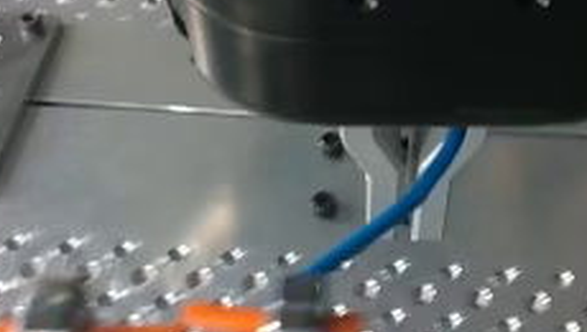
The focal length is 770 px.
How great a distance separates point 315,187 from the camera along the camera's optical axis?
0.302 metres

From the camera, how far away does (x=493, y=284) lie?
0.272 m

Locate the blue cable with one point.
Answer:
[378, 228]

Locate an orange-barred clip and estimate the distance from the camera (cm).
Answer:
(302, 320), 8.5 cm

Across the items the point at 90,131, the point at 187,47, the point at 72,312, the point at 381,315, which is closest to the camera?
the point at 72,312

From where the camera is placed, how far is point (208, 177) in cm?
30.9

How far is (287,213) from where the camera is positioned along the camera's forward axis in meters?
0.295

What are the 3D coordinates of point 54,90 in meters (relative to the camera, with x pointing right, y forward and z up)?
(-0.102, 0.342, 0.032)

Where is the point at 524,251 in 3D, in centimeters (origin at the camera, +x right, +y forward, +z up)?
(8.5, 28.0, -3.1)

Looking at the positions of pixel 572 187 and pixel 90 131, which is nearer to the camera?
pixel 572 187

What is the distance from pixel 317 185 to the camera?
0.304m

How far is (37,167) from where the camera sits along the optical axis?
1.037ft

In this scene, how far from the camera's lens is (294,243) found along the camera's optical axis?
0.287 m

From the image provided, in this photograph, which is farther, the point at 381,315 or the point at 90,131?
the point at 90,131

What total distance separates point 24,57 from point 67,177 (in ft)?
0.229

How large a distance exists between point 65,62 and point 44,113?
30 mm

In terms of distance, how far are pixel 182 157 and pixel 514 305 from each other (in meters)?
0.142

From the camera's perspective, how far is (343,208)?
296 mm
